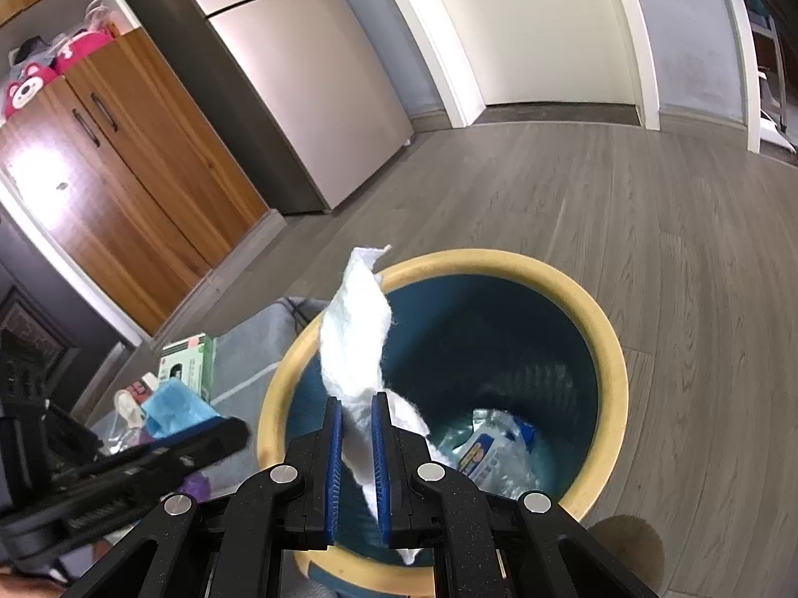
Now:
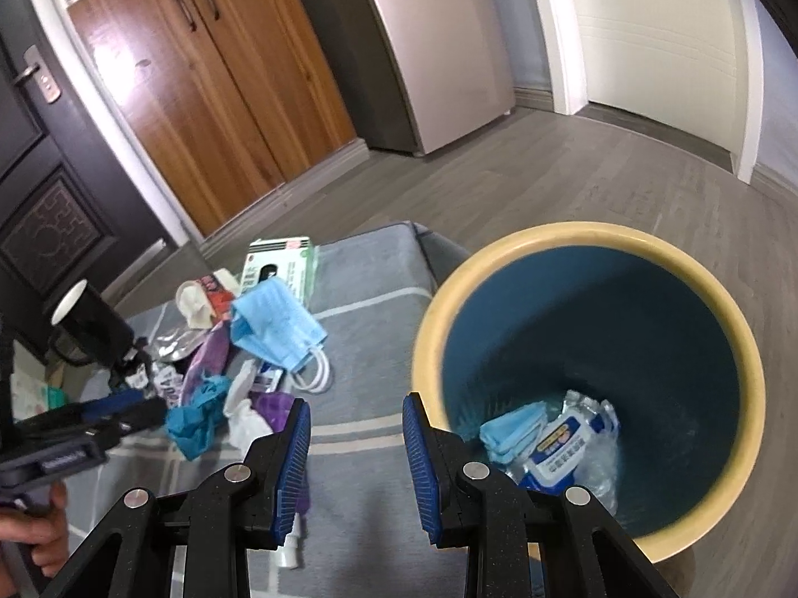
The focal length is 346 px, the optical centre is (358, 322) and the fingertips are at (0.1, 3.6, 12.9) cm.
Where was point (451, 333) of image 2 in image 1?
[293, 400]
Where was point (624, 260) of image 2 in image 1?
[476, 281]
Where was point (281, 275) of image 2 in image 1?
[185, 372]
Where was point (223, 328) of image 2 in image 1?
[145, 426]
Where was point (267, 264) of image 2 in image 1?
[175, 364]
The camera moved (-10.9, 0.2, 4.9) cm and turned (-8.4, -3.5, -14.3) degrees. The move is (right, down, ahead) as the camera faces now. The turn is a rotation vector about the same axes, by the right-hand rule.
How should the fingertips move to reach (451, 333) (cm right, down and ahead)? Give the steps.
In image 1: (293, 400)
Lens distortion: small
Without the rotation = (293, 400) rotated by (8.4, 3.5, 14.3) degrees = (305, 333)
Disparity in x = 305 - 451 = -146 px
Pixels from centre = 305 - 358 = -53 px
Depth = (focal length * move right - pixels from centre * move ahead) / disparity = (346 * (-10.9) - (-53) * 4.9) / (-146) = (-3771.4 - (-259.7)) / (-146) = -3511.7 / (-146) = 24.1 cm
Right of the camera: about 6.6 cm
Down from the camera: about 0.8 cm
From the fingertips = (right, down, depth) - fingertips = (6.6, 0.8, 24.1) - (0.1, 3.6, 12.9) = (6.5, -2.8, 11.2) cm
Between the fingers? no
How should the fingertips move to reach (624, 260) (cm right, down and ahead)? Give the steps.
In image 1: (476, 281)
Lens distortion: too large to triangulate
Estimated depth: about 22.4 cm
Right of the camera: about 22.4 cm
Down from the camera: about -5.2 cm
From the fingertips = (right, down, depth) - fingertips = (22.4, -5.2, 22.4) - (0.1, 3.6, 12.9) = (22.3, -8.8, 9.5) cm
Between the fingers? no
